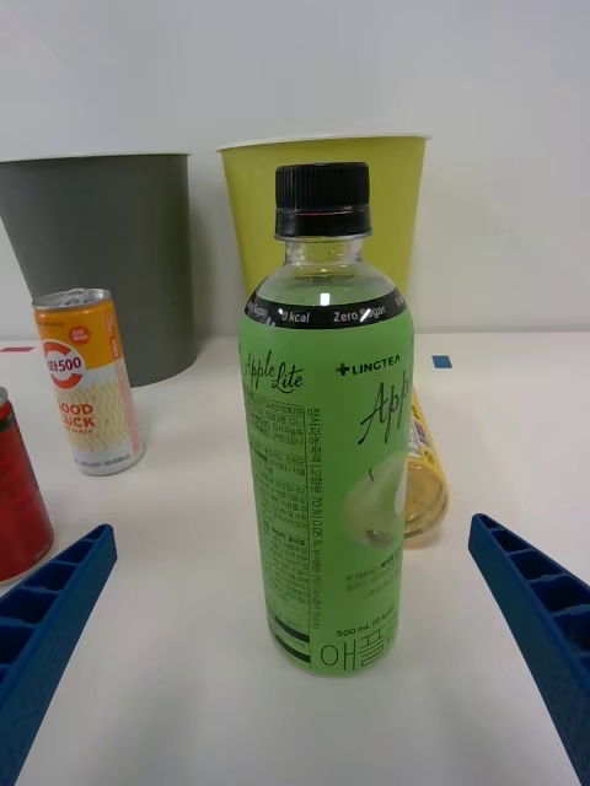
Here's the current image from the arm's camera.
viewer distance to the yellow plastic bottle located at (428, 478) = 26.3 cm
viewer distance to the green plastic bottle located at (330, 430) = 15.9 cm
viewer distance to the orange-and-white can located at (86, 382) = 33.3 cm
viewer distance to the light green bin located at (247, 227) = 45.1 cm
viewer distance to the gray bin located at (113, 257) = 45.7 cm
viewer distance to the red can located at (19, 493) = 26.5 cm
